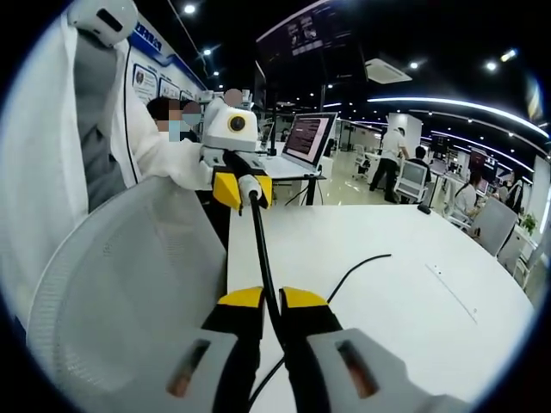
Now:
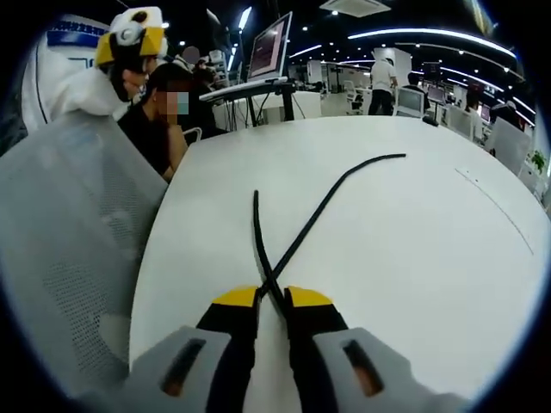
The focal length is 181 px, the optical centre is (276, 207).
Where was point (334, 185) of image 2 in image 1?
[342, 280]
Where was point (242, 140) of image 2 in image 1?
[276, 219]
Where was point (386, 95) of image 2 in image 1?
[392, 165]
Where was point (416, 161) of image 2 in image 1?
[398, 259]
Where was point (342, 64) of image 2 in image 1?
[356, 124]
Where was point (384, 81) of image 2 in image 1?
[393, 150]
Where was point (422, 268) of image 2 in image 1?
[379, 329]
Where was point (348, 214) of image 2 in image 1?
[347, 299]
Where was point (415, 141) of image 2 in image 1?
[403, 238]
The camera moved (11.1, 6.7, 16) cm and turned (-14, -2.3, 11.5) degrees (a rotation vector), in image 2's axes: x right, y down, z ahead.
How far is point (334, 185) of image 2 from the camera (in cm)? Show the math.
Same point in image 1: (342, 280)
Lens distortion: too large to triangulate
Depth ≈ 22.5 cm
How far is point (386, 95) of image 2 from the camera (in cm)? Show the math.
Same point in image 1: (392, 165)
Lens distortion: too large to triangulate
Depth ≈ 239.7 cm
